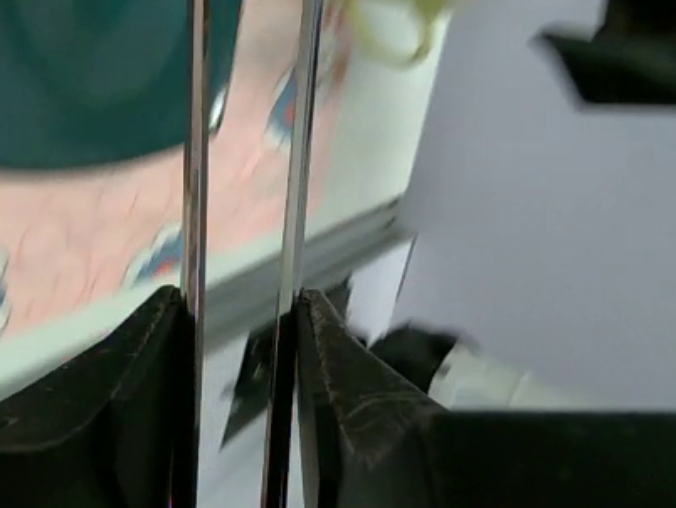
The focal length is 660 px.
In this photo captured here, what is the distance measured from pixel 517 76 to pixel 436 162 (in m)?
0.14

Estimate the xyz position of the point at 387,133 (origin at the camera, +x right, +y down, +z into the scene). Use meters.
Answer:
(0.051, -0.127, 0.701)

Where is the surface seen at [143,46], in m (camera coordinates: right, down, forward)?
(-0.097, -0.105, 0.320)

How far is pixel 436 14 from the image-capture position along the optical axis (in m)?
0.41

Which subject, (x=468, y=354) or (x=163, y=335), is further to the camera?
(x=468, y=354)

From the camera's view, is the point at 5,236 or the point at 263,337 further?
the point at 263,337

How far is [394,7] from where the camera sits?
58.9 cm

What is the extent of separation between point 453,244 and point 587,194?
0.574 ft

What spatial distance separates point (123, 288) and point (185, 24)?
0.533 feet

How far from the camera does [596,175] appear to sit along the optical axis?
0.79 meters

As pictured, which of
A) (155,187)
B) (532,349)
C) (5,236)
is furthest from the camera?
(532,349)

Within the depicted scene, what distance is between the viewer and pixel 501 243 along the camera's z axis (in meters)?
0.86

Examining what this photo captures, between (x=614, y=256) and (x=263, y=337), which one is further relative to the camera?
(x=614, y=256)

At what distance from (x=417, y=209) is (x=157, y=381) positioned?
81.0 centimetres

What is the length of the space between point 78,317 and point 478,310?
62.5 cm

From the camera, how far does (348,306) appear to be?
2.524 feet

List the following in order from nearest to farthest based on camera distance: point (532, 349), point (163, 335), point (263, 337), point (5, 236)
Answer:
1. point (163, 335)
2. point (5, 236)
3. point (263, 337)
4. point (532, 349)

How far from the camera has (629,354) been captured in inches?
32.49

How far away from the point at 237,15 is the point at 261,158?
0.13 meters

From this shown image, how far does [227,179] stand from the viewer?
0.46 metres

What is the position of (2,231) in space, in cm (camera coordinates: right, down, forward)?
(-15.8, -1.1, 29.6)

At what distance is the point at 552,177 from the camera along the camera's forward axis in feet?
2.66

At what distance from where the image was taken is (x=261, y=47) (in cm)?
43.6
